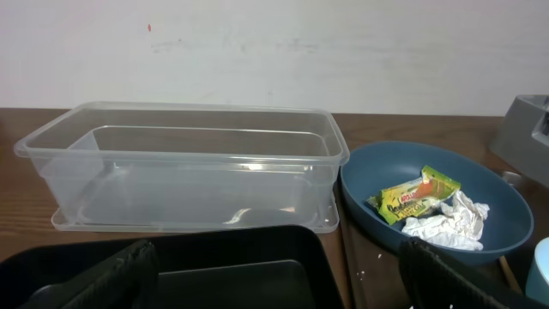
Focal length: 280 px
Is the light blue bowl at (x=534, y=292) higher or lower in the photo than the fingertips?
Lower.

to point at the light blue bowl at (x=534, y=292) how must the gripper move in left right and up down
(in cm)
22.5 cm right; 14.1 cm down.

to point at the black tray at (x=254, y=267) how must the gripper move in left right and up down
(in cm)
2.2 cm left; 15.0 cm down.

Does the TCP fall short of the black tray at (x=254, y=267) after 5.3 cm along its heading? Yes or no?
Yes.

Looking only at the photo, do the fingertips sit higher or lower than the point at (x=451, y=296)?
Higher.

